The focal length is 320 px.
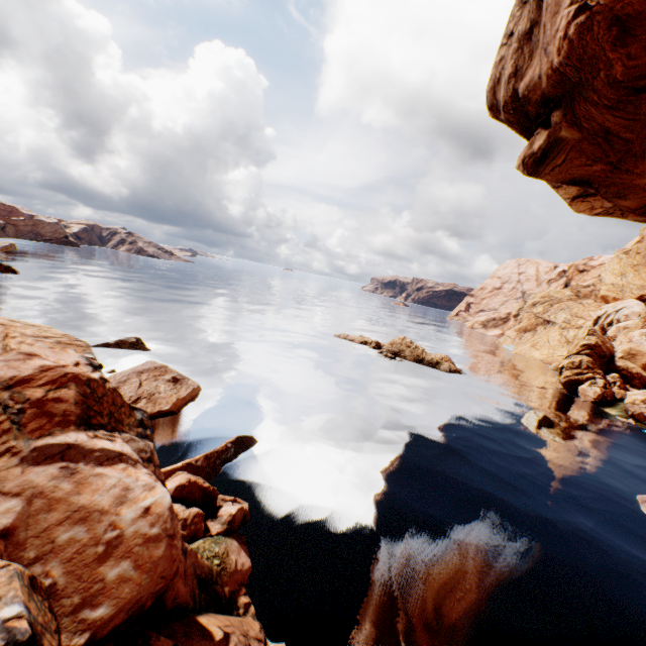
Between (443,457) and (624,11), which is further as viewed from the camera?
(443,457)

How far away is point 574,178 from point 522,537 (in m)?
20.0

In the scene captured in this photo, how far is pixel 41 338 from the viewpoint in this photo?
6.02 metres

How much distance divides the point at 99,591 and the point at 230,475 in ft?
32.3

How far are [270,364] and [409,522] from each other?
59.1 ft

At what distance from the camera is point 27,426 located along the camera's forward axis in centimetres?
473

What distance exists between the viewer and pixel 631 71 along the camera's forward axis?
1319cm

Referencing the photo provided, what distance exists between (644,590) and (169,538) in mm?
16597

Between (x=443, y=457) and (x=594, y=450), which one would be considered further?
(x=594, y=450)

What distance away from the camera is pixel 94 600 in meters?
3.90

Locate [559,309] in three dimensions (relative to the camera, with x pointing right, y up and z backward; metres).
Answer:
(51.02, 2.94, -69.62)

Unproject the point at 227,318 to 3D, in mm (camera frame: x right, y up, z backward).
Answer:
(-13086, 623, -44312)

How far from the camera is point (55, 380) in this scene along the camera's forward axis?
5.30 metres

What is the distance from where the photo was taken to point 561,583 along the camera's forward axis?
11117 millimetres

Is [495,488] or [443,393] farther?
[443,393]

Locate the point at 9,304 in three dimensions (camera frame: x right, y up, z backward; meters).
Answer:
(-29.94, 1.78, -30.86)

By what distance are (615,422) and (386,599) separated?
34394 millimetres

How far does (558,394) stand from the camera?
1508 inches

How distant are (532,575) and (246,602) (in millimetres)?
9790

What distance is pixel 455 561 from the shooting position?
11.2 m

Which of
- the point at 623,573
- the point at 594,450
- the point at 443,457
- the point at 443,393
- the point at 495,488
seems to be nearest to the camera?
the point at 623,573

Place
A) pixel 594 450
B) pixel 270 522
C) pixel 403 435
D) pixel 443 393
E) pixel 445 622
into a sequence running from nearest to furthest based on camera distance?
pixel 445 622 < pixel 270 522 < pixel 403 435 < pixel 594 450 < pixel 443 393

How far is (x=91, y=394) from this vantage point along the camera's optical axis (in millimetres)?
5617
